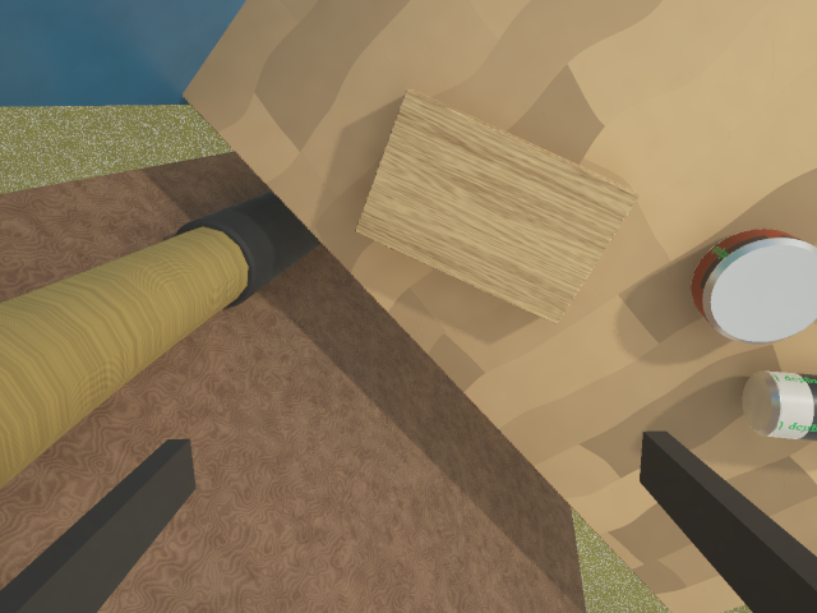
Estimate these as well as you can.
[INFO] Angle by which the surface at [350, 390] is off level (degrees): 90
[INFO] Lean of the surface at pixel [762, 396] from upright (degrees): 0
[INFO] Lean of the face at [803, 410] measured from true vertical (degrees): 65
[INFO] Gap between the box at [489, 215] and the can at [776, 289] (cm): 7.7
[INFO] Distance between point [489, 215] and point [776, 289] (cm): 21.6
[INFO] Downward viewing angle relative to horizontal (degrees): 64
